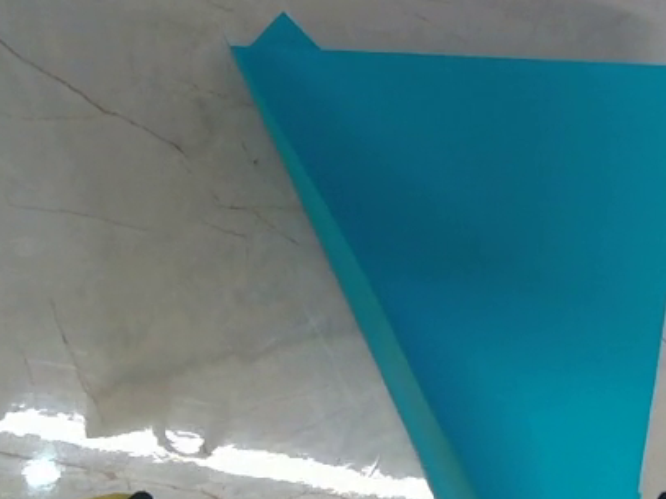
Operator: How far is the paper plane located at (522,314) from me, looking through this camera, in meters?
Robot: Seen from the camera, the paper plane located at (522,314) lies at a depth of 0.138 m.
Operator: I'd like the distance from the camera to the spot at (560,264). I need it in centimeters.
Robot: The distance from the camera to the spot at (560,264) is 13.7 cm.
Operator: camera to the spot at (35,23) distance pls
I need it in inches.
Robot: The camera is separated from the spot at (35,23) by 4.7 in.
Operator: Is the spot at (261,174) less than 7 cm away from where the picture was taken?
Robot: No
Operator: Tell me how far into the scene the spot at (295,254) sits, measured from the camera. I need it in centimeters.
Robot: The depth of the spot at (295,254) is 13.1 cm.
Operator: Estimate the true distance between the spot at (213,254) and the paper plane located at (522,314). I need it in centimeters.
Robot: distance from the spot at (213,254) to the paper plane located at (522,314) is roughly 6.7 cm
